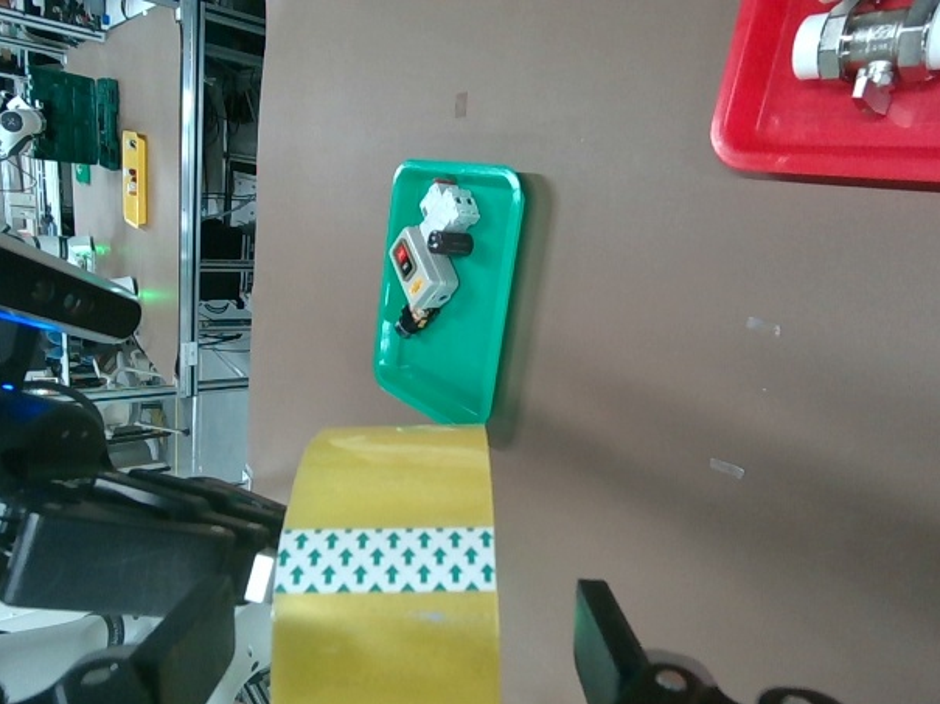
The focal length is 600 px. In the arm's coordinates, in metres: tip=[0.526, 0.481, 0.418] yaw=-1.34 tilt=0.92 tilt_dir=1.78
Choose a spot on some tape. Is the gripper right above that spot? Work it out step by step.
Tape: pixel (390, 622)
Where the gripper would land: (902, 416)
Offset right in the picture ≈ 0.026 m (as if seen from straight overhead; perspective puts the point's pixel left of the landing spot)
Offset up in the picture ≈ 0.010 m (as if seen from straight overhead; perspective puts the point's pixel below the landing spot)
Picture right, in the arm's axes = (cos(yaw), sin(yaw)) = (cos(-1.34), sin(-1.34)) = (0.229, -0.973)
Picture up, in the arm's axes = (-sin(yaw), cos(yaw)) = (0.973, 0.229)
Move = offset right · picture right + offset up · picture up = 0.026 · (0.229, -0.973) + 0.010 · (0.973, 0.229) = (0.016, -0.023) m
New position = tip + move = (0.526, 0.481) + (0.016, -0.023) = (0.542, 0.458) m
Length of the move = √(0.016² + (-0.023)²) = 0.028 m
Lined up (within 0.02 m)? 0.028 ≥ 0.02, so no
